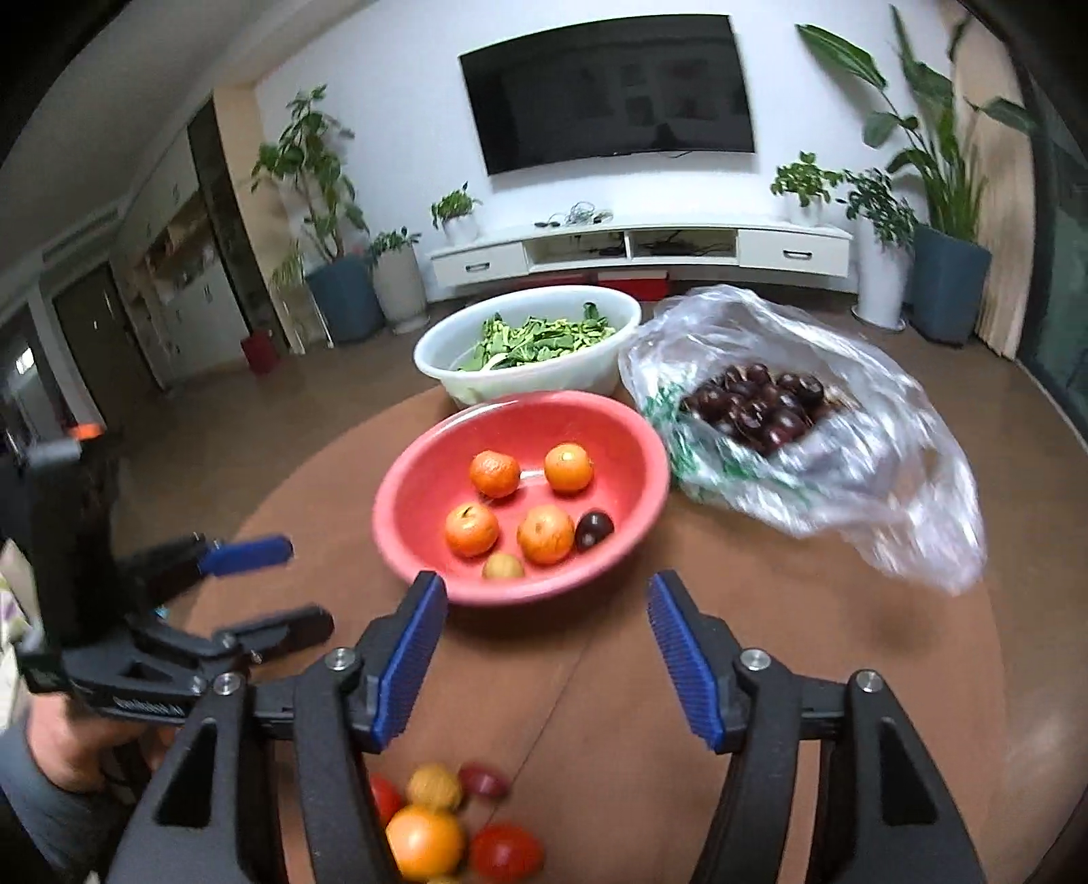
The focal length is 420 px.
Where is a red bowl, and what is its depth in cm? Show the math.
Location: (388, 523)
Endpoints: (372, 533), (669, 468)
Size in the image = √((669 − 372)² + (533 − 468)²) = 304 px
Physical size ≈ 19.0 cm
Depth = focal length × physical size ÷ size in the image = 420 × 19.0 ÷ 304 = 26.2 cm
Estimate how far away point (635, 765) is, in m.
0.17
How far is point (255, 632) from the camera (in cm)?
12.9
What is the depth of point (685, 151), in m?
1.47
